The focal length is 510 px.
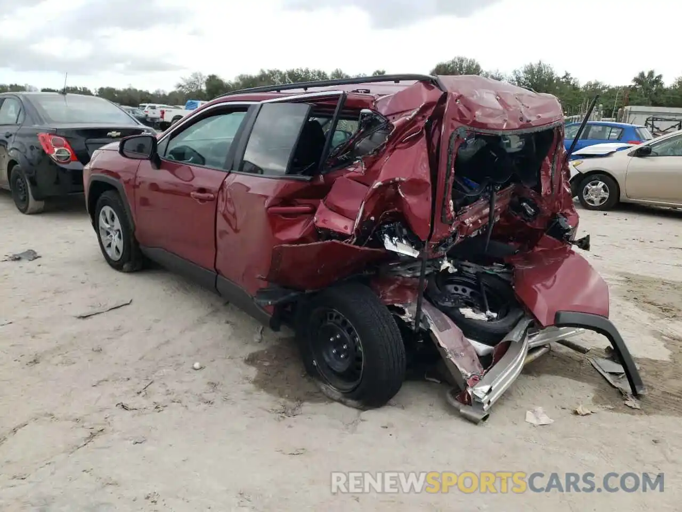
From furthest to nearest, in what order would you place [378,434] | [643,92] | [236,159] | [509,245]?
[643,92], [509,245], [236,159], [378,434]

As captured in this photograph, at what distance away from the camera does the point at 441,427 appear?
2.81 m

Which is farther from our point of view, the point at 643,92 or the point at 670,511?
the point at 643,92

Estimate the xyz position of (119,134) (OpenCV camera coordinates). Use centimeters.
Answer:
(-313, -171, 716)

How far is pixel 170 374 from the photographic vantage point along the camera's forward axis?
3334 millimetres

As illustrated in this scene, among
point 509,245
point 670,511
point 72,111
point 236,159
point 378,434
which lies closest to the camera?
point 670,511

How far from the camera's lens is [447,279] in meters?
3.60

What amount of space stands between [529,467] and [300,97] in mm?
2422

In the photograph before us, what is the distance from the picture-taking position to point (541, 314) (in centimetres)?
303

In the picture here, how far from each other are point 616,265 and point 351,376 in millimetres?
4180

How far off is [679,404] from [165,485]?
2.95 metres

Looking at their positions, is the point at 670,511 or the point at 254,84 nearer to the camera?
the point at 670,511

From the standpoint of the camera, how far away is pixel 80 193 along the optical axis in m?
7.00

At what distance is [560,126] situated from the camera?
133 inches

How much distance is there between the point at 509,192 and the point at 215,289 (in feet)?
7.23

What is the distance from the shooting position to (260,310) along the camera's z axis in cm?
331

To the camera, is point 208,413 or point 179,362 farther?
point 179,362

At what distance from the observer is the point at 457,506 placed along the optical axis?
7.49ft

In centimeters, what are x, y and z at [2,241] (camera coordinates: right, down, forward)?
(-403, -17, 603)

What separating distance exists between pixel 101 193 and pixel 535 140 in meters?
4.06

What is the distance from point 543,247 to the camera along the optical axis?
391cm

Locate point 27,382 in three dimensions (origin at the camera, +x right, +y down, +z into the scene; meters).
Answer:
(-1.97, 0.79, 3.18)

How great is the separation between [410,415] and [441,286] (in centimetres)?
97
